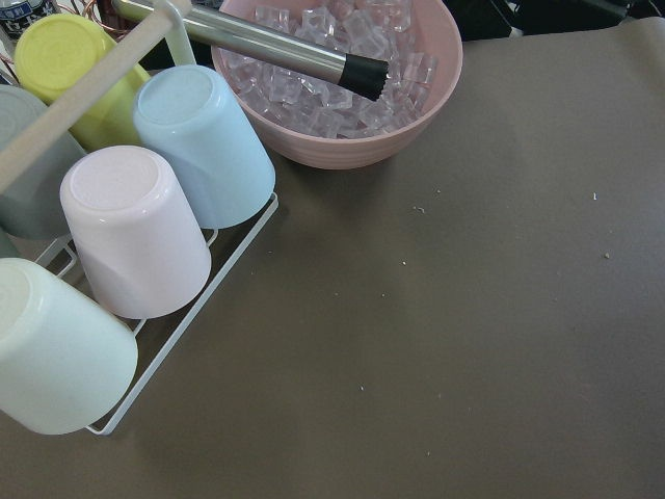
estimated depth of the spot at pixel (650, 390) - 0.38 metres.
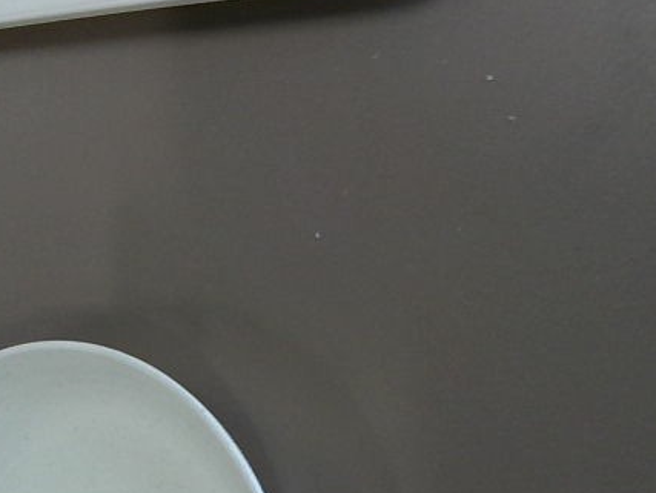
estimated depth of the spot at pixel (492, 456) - 0.26 metres.
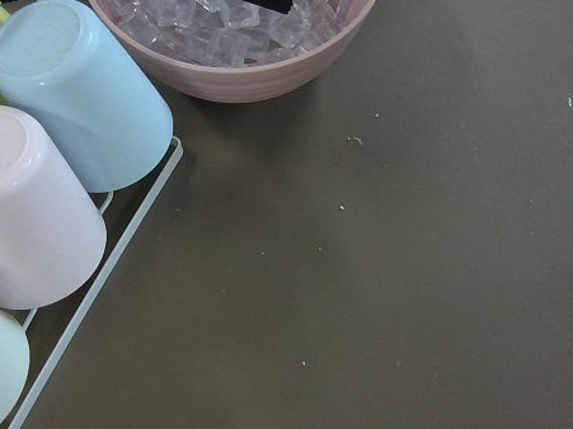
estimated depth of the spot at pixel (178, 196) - 0.42 metres.
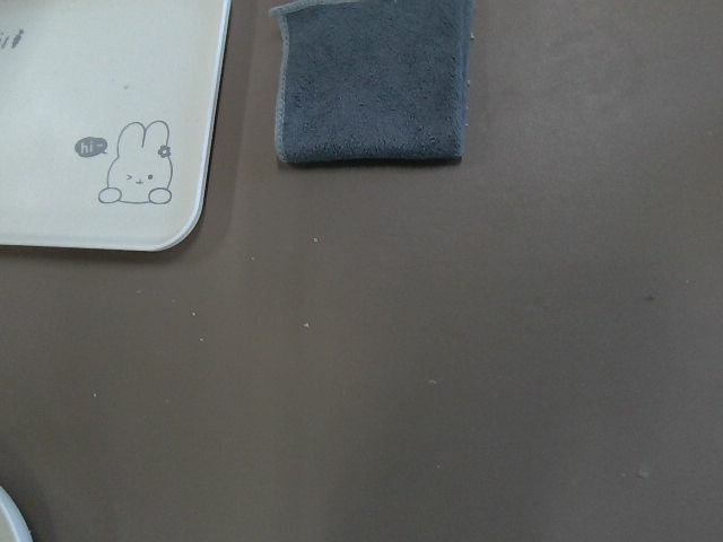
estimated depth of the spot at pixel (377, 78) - 0.34 metres.
